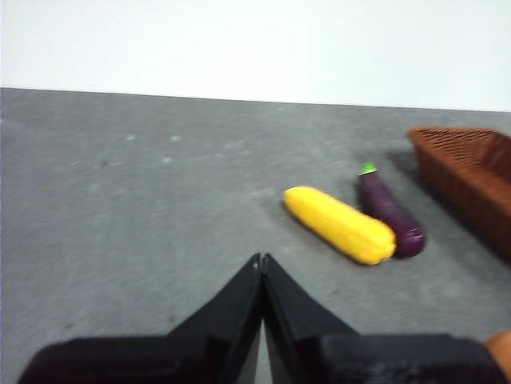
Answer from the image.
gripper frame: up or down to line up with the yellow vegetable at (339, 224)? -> down
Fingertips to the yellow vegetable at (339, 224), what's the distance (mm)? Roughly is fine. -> 245mm
